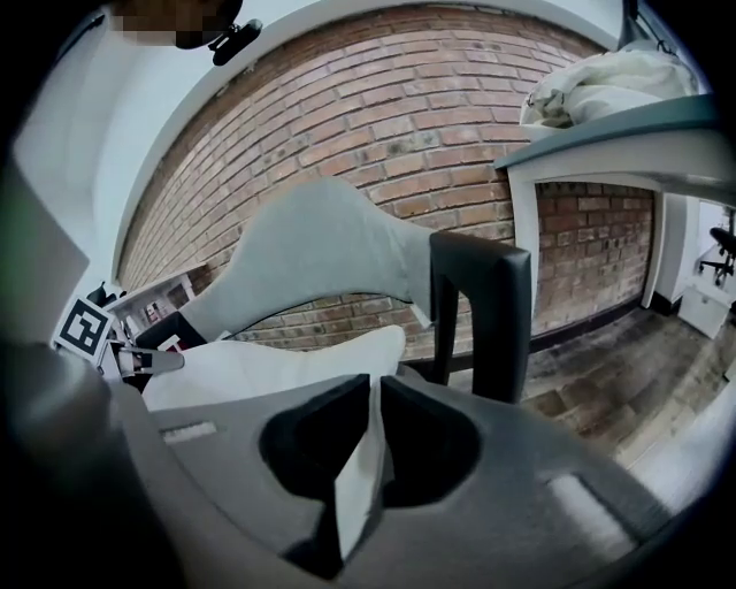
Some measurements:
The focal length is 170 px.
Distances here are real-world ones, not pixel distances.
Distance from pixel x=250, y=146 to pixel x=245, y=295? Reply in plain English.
From pixel x=245, y=295 to pixel x=250, y=146 it is 54.9 cm.
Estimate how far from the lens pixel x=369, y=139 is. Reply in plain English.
The distance from the camera to pixel x=369, y=139 is 40.5 cm.
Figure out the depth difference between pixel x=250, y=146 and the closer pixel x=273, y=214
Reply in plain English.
Pixel x=250, y=146 is more remote from the camera than pixel x=273, y=214 by 9.2 cm.
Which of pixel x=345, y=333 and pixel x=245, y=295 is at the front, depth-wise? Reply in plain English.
Of pixel x=345, y=333 and pixel x=245, y=295, the lower depth value goes to pixel x=245, y=295.
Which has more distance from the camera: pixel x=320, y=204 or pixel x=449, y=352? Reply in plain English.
Measured from the camera, the farther of pixel x=449, y=352 and pixel x=320, y=204 is pixel x=320, y=204.
